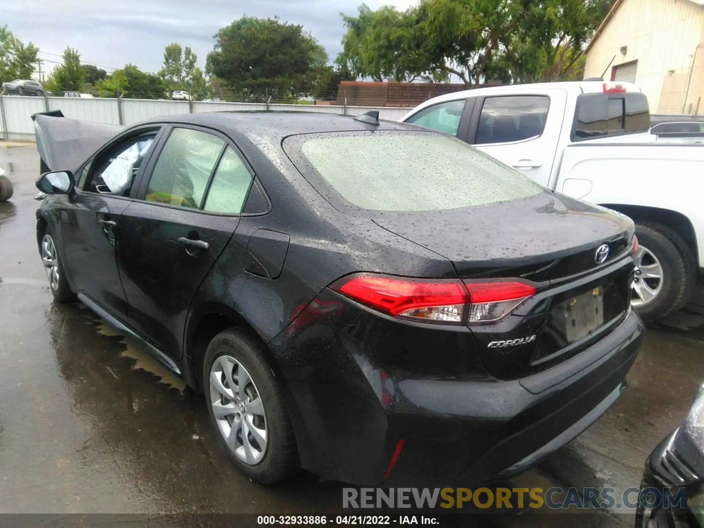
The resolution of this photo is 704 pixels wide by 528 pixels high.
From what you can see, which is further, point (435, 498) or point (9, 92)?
point (9, 92)

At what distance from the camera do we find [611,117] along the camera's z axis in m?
5.13

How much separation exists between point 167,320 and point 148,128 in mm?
1258

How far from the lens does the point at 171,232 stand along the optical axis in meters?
2.67

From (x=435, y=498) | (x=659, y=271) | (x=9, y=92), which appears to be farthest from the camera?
(x=9, y=92)

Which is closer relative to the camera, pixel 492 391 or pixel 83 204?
pixel 492 391

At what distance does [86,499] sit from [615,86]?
217 inches

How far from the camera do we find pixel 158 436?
2.79 m

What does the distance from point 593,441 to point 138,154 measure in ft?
10.4

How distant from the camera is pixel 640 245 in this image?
13.3ft

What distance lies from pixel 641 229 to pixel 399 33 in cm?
2743

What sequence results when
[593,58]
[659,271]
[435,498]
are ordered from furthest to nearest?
[593,58], [659,271], [435,498]

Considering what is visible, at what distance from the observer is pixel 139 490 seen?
2.41 metres

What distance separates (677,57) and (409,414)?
82.1ft

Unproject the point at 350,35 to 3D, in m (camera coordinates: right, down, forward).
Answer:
(-0.10, -17.90, 40.53)

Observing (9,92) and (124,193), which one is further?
(9,92)

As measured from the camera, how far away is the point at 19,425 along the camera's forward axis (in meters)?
2.85

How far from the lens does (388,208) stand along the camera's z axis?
2.12 meters

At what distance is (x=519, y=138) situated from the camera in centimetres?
503

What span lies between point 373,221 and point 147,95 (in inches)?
1168

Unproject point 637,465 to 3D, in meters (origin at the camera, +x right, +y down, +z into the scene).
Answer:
(1.46, 1.03, 2.64)

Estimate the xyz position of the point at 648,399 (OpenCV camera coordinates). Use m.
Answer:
(1.85, 0.85, 3.24)

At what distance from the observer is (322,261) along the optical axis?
6.33 feet
